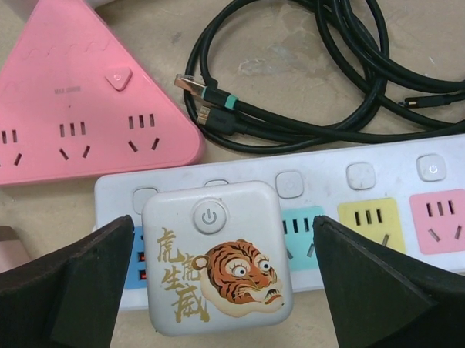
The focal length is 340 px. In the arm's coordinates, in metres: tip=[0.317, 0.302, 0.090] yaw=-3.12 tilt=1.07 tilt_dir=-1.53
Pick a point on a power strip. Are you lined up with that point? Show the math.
Power strip: pixel (440, 197)
Going straight down, the gripper lands at: (223, 227)
Error right in the image ≈ 0.121 m
Error up in the image ≈ 0.019 m
Image right, in the arm's axes = (cos(yaw), sin(yaw)) = (cos(-3.12), sin(-3.12)) = (-1.000, -0.022)
Image up, in the arm's axes = (-sin(yaw), cos(yaw)) = (0.022, -1.000)
Move = error right × image right + error up × image up = 0.121 × (-1.000, -0.022) + 0.019 × (0.022, -1.000) = (-0.121, -0.022) m
Goal = tip + move = (0.317, 0.302) + (-0.121, -0.022) = (0.196, 0.280) m
Length of the move = √((-0.121)² + (-0.022)²) = 0.123 m
Lined up (within 0.02 m)? 0.123 ≥ 0.02, so no
